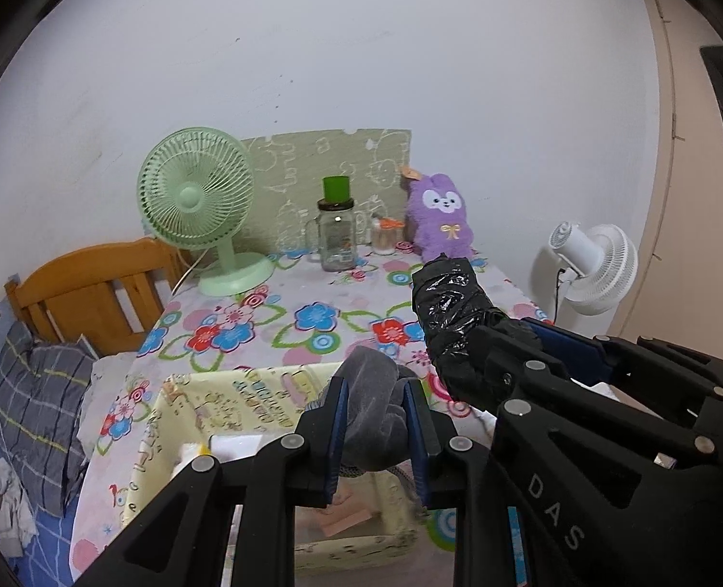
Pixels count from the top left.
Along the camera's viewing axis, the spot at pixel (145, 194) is 15 inches out.
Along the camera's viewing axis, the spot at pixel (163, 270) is 26 inches out.
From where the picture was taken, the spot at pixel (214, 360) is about 15 inches away.
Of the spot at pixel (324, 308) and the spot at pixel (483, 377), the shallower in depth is the spot at pixel (483, 377).
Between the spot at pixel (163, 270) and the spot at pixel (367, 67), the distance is 27 inches.
